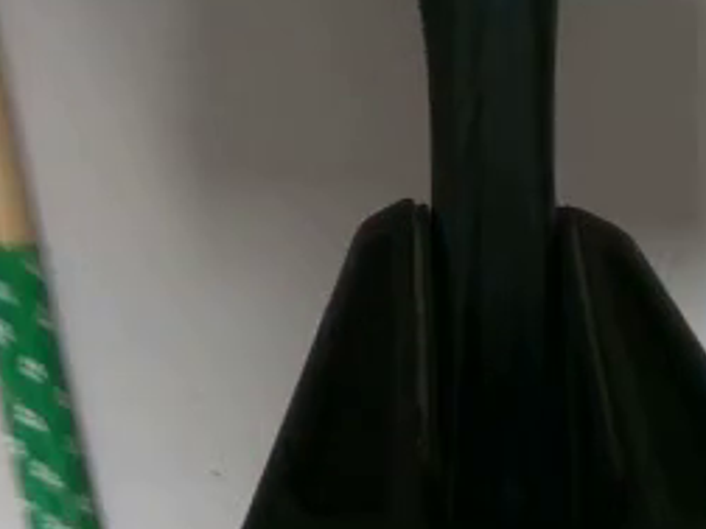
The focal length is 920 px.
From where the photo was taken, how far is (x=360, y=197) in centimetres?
17.6

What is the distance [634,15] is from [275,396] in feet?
0.332

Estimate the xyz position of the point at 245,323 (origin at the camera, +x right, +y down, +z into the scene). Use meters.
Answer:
(-0.022, 0.012, 0.186)

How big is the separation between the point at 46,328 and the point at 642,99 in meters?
0.126

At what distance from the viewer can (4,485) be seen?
0.204 m

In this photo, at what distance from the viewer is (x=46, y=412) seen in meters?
0.194

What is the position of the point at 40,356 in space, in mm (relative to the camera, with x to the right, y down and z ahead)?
(-64, 19, 192)

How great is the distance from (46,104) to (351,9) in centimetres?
6.4

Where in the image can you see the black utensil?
(494, 93)

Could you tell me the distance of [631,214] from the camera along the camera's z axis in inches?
6.57

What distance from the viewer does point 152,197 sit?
0.185 meters

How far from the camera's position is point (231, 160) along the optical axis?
0.591ft

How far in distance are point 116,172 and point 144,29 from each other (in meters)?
0.029

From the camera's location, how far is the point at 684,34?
15.9cm

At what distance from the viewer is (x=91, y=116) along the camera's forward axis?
183 mm
